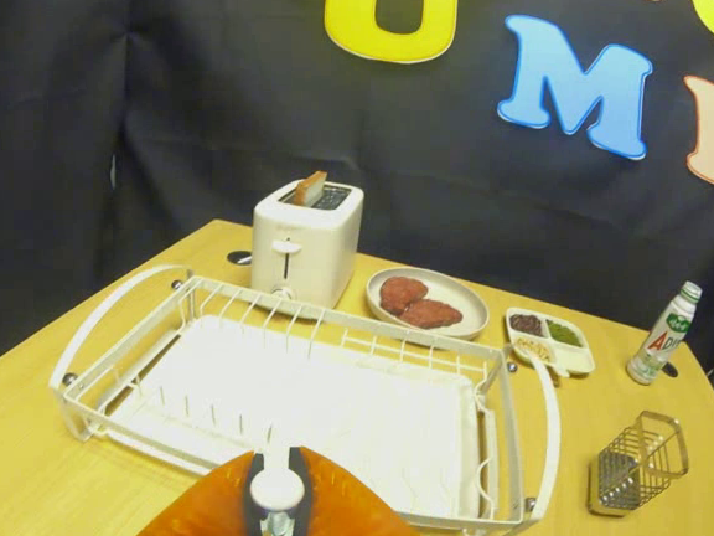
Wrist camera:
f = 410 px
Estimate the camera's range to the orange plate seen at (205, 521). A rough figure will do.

From the lens, the orange plate seen at (205, 521) is about 82 millimetres away.

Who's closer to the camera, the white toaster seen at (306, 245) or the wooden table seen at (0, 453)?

Between the wooden table seen at (0, 453) and the white toaster seen at (306, 245), the nearer to the camera turns out to be the wooden table.

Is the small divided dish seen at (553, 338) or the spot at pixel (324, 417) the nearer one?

Checking the small divided dish seen at (553, 338) against the spot at pixel (324, 417), the one with less depth is the spot at pixel (324, 417).

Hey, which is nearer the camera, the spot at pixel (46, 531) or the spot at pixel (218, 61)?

Between the spot at pixel (46, 531) and the spot at pixel (218, 61), the lens is nearest to the spot at pixel (46, 531).

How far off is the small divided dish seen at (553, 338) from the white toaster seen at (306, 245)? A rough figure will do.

Going straight from the white toaster seen at (306, 245) to the small divided dish seen at (553, 338) covers 423 millimetres.

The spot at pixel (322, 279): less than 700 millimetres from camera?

Yes.

